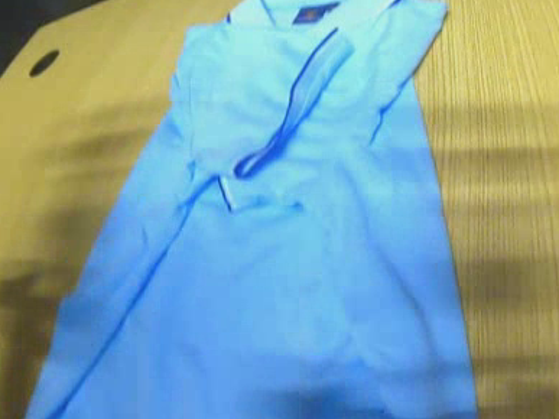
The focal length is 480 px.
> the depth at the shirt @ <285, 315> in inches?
9.3 inches
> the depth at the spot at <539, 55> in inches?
11.4 inches
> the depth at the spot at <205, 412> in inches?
8.8 inches
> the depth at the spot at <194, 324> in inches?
9.9 inches
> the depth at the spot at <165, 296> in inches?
10.5 inches
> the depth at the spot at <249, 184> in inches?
11.0 inches
